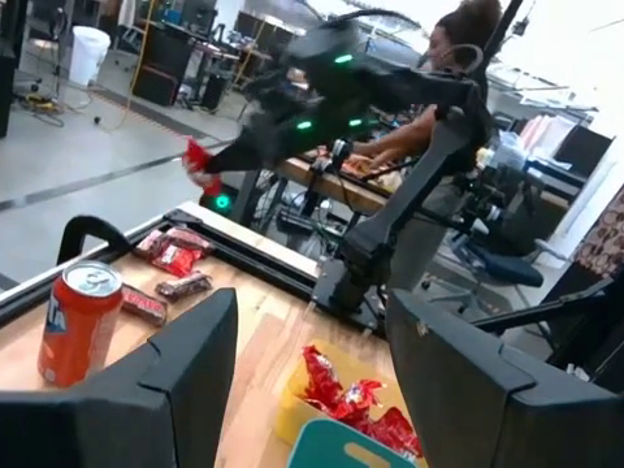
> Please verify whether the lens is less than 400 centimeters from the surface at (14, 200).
Yep.
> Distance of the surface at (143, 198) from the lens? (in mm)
2926 millimeters.
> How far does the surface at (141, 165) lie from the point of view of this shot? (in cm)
347.2 centimeters.
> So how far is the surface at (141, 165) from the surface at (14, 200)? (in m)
1.312 meters.
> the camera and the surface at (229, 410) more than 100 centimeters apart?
Nope.
